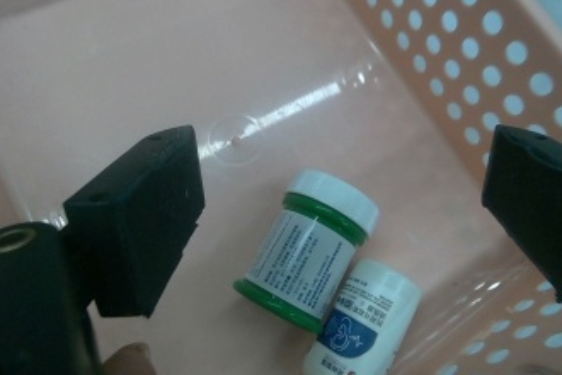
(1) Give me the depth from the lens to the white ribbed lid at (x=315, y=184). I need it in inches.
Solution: The white ribbed lid at (x=315, y=184) appears at a camera distance of 5.7 inches.
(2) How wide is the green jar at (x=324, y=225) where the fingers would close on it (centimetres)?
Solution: The estimated width of the green jar at (x=324, y=225) is 3.3 centimetres.
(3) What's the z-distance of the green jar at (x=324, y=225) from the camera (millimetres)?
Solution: The green jar at (x=324, y=225) appears at a camera distance of 140 millimetres.
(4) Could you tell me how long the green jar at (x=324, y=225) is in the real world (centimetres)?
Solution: Based on the photo, the length of the green jar at (x=324, y=225) is estimated at 5.4 centimetres.
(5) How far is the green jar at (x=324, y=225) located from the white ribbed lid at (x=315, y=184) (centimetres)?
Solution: Straight-line distance, the green jar at (x=324, y=225) to the white ribbed lid at (x=315, y=184): 1.6 centimetres.
